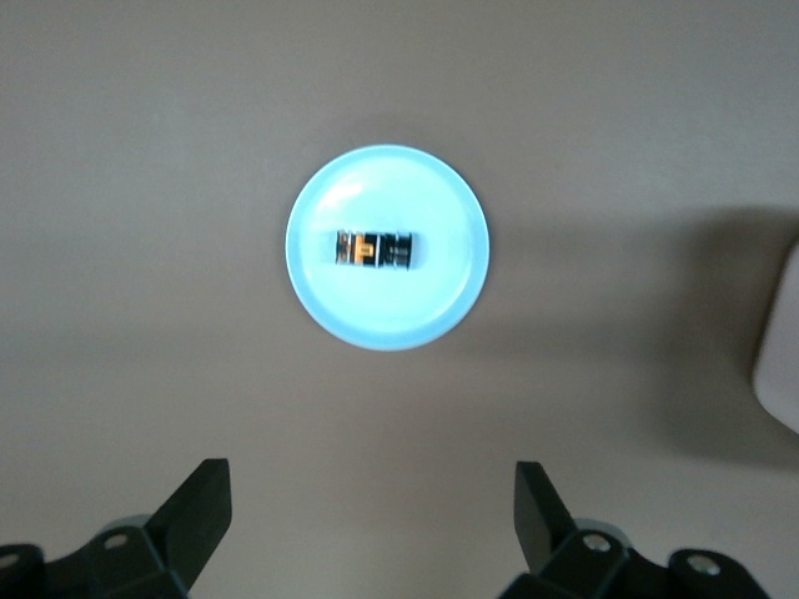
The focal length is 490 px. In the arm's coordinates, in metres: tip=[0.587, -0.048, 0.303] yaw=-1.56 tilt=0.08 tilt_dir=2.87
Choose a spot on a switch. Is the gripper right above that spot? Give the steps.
Switch: pixel (376, 247)
Going straight down, the gripper lands at: (400, 316)
Gap right in the picture ≈ -0.018 m
Gap up in the picture ≈ 0.068 m
Picture right, in the arm's axes = (cos(yaw), sin(yaw)) = (cos(-1.56), sin(-1.56)) = (0.011, -1.000)
Picture up, in the arm's axes = (-sin(yaw), cos(yaw)) = (1.000, 0.011)
Move = gap right × picture right + gap up × picture up = -0.018 × (0.011, -1.000) + 0.068 × (1.000, 0.011) = (0.068, 0.019) m
Target = tip + move = (0.587, -0.048) + (0.068, 0.019) = (0.655, -0.029) m
Length of the move = √(0.068² + 0.019²) = 0.071 m
Lined up (within 0.02 m)? 0.071 ≥ 0.02, so no
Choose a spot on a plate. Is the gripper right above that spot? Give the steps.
Plate: pixel (388, 313)
Going straight down, the gripper lands at: (400, 316)
Gap right in the picture ≈ -0.011 m
Gap up in the picture ≈ 0.003 m
Picture right, in the arm's axes = (cos(yaw), sin(yaw)) = (cos(-1.56), sin(-1.56)) = (0.011, -1.000)
Picture up, in the arm's axes = (-sin(yaw), cos(yaw)) = (1.000, 0.011)
Move = gap right × picture right + gap up × picture up = -0.011 × (0.011, -1.000) + 0.003 × (1.000, 0.011) = (0.003, 0.011) m
Target = tip + move = (0.587, -0.048) + (0.003, 0.011) = (0.590, -0.037) m
Length of the move = √(0.003² + 0.011²) = 0.011 m
Lined up (within 0.02 m)? 0.011 < 0.02, so yes
